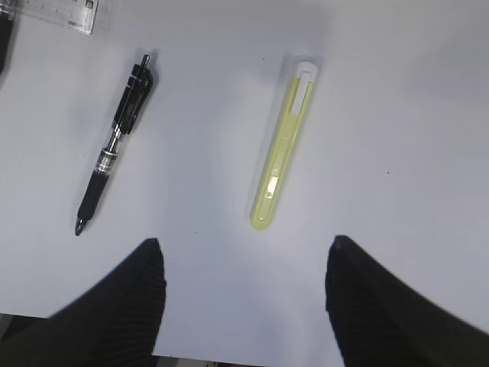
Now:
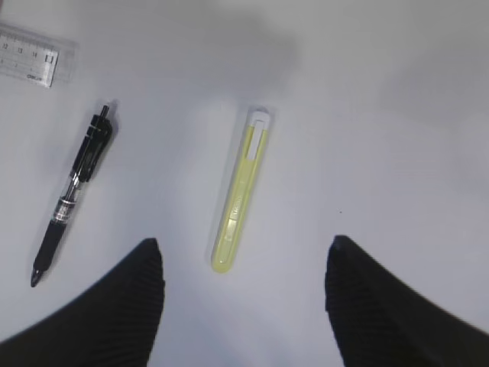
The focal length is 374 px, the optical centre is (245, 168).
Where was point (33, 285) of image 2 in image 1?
[77, 234]
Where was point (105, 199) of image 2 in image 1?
[145, 151]
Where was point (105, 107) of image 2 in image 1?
[145, 56]
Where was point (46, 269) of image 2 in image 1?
[89, 219]
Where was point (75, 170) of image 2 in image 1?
[116, 121]
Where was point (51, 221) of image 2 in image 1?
[94, 172]
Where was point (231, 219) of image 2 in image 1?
[272, 175]
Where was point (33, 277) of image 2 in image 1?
[77, 226]
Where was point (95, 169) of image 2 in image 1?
[137, 120]
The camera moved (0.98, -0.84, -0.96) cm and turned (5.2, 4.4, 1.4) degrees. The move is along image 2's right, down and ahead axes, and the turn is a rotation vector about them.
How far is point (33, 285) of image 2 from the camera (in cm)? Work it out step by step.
Same point in image 1: (77, 234)
Lens distortion: small
Without the rotation = (77, 234) rotated by (-5.2, -4.4, -1.4) degrees = (39, 278)
Shift in y = 278 − 285 = -7 px, too small to triangulate
Estimated depth ≈ 28.3 cm
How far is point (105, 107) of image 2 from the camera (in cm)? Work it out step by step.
Same point in image 1: (145, 56)
Lens distortion: small
Without the rotation = (145, 56) rotated by (-5.2, -4.4, -1.4) degrees = (114, 93)
Shift in y = 93 − 107 = -14 px
Pixels from centre = 93 − 168 = -75 px
Depth = (focal length × move down − pixels from centre × move ahead) ÷ shift = (374 × (-0.84) − (-75) × (-0.96)) ÷ (-14) = (-314.16 − 72) ÷ (-14) = -386.16 ÷ (-14) = 27.6 cm
